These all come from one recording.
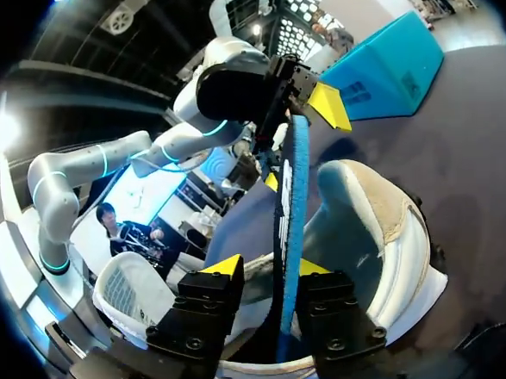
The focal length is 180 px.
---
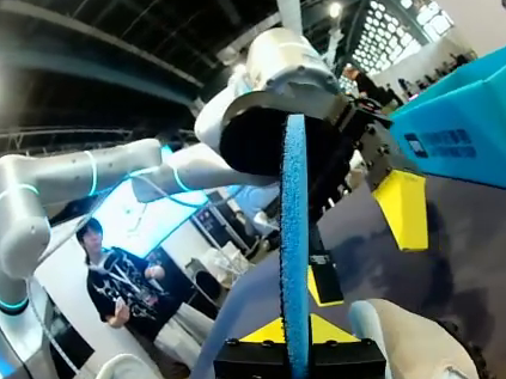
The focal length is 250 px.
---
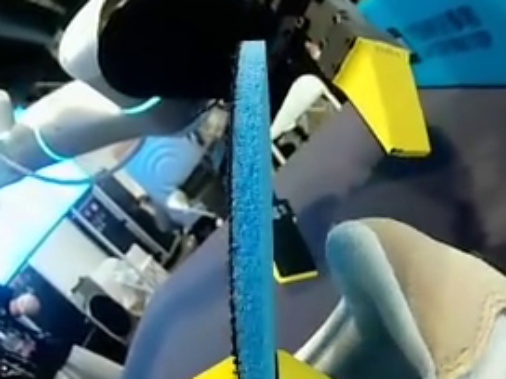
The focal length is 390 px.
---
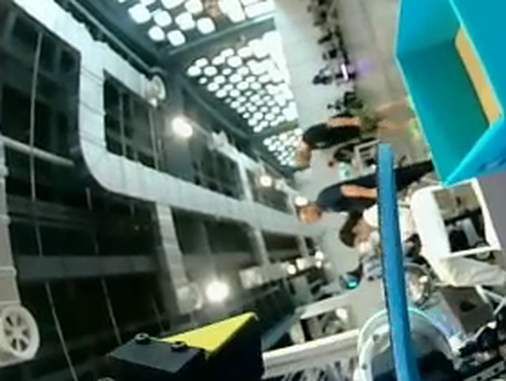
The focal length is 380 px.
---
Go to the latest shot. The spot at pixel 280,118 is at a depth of 26.1 ft.
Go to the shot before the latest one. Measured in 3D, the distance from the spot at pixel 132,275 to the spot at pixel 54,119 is 12.0 ft.
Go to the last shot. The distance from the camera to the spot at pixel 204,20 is 23.2 ft.
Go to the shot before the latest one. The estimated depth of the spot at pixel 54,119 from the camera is 1.5 ft.
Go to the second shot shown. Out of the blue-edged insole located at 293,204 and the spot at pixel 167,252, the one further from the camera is the spot at pixel 167,252.
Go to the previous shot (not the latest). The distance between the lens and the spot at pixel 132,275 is 12.6 ft.
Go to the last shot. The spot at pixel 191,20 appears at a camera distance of 23.1 ft.
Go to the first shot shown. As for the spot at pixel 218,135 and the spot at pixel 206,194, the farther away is the spot at pixel 206,194.
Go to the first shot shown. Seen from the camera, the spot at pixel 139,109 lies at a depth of 15.7 ft.
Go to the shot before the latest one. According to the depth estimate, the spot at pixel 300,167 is 2.3 ft from the camera.
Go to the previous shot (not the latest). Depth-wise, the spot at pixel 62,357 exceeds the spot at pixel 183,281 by 2.4 ft.
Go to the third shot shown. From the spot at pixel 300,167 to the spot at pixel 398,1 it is 1.2 ft.
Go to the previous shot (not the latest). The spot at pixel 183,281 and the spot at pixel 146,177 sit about 8.4 ft from each other.
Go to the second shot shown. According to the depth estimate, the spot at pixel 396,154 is 0.4 ft from the camera.
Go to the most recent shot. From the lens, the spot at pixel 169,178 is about 22.7 ft away.
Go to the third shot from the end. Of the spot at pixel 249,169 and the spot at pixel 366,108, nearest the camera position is the spot at pixel 366,108.
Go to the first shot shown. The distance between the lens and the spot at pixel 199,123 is 1.1 ft.
